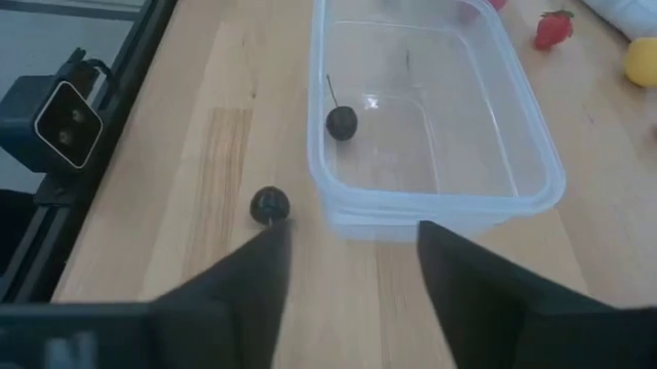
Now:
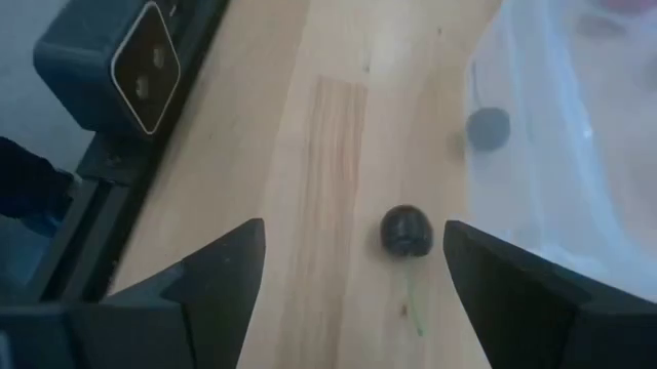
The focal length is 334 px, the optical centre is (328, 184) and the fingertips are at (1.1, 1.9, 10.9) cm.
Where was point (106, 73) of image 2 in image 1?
[31, 131]
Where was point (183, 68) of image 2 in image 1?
[107, 119]
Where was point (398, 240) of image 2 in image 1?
[262, 210]
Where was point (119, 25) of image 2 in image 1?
[41, 100]
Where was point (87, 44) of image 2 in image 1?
[20, 115]
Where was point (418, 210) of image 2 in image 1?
[276, 188]
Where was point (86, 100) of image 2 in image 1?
[30, 151]
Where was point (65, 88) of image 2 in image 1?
[12, 146]
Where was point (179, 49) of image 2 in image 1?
[108, 105]
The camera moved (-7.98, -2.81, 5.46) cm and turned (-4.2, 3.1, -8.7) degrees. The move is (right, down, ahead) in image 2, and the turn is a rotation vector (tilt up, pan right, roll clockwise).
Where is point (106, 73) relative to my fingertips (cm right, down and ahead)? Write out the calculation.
In image 1: (31, 131)
Lens distortion: small
Corrected for the turn = (31, 131) rotated by (4.2, -3.1, 8.7) degrees = (5, 53)
Shift in x = 5 - 106 = -101 px
Pixels from centre = 5 - 328 = -323 px
Depth = (focal length · move right - pixels from centre · move ahead) / shift = (334 · (-7.98) - (-323) · 5.46) / (-101) = (-2665.32 - (-1763.58)) / (-101) = -901.74 / (-101) = 8.9 cm
Right of the camera = (x - centre x) · depth / focal length = (106 - 328) · 8.9 / 334 = -5.9 cm
Down from the camera = (y - centre y) · depth / focal length = (73 - 184) · 8.9 / 334 = -3.0 cm
Offset = (right, down, depth) - fingertips = (-5.9, -3.0, 8.9) - (1.1, 1.9, 10.9) = (-7.0, -4.9, -2.0) cm
Between the fingers? no
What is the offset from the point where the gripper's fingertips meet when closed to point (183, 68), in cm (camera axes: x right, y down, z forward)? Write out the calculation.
In image 1: (107, 119)
Lens distortion: small
Corrected for the turn = (107, 119) rotated by (4.2, -3.1, 8.7) degrees = (90, 54)
Shift in x = 90 - 183 = -93 px
Pixels from centre = 90 - 328 = -238 px
Depth = (focal length · move right - pixels from centre · move ahead) / shift = (334 · (-7.98) - (-238) · 5.46) / (-93) = (-2665.32 - (-1299.48)) / (-93) = -1365.84 / (-93) = 14.7 cm
Right of the camera ≈ -6.5 cm
Down from the camera ≈ -5.2 cm
Offset = (right, down, depth) - fingertips = (-6.5, -5.2, 14.7) - (1.1, 1.9, 10.9) = (-7.6, -7.1, 3.8) cm
Between the fingers? no
